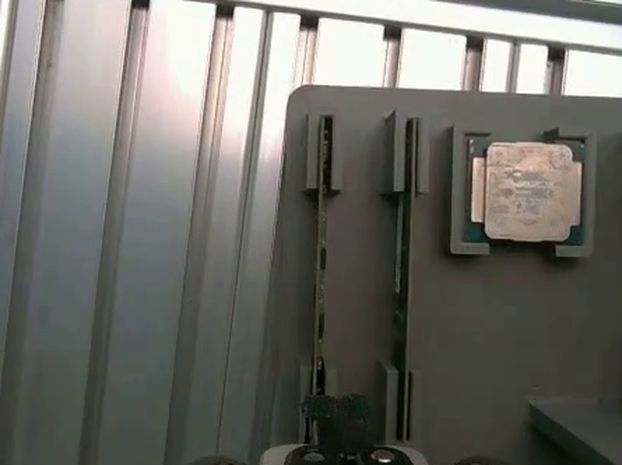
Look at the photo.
The depth at the point at 270,250 is 0.259 m.
From the look of it, the point at 301,256 is 0.254 m from the camera.
The depth at the point at 98,328 is 0.255 m.
Seen from the camera, the point at 3,201 lies at a depth of 0.254 m.
The estimated distance from the point at 98,328 to the point at 270,250 is 0.088 m.
From where the picture was taken, the point at 259,432 is about 0.258 m away.
In this image, the depth of the point at 418,239 is roughly 0.255 m.
